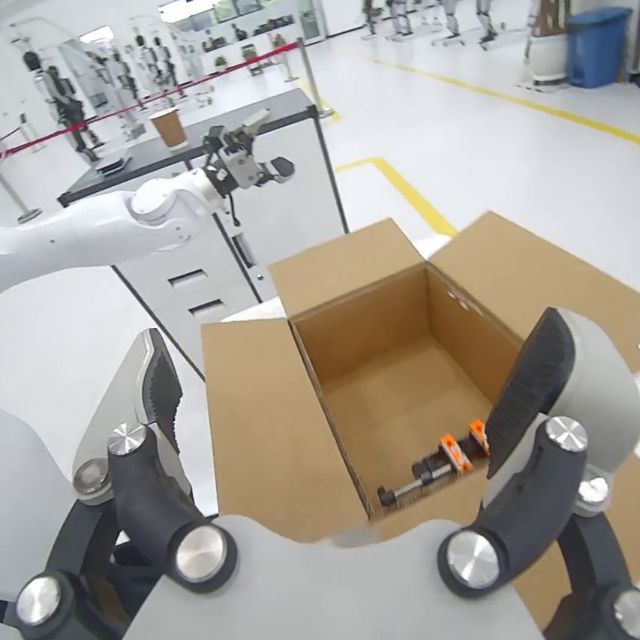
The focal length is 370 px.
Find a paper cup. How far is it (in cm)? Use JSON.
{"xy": [169, 130], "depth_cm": 93.1}
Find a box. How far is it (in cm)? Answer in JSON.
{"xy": [363, 310], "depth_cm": 55.8}
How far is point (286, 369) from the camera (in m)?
0.42
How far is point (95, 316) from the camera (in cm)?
210.5
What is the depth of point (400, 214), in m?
2.10
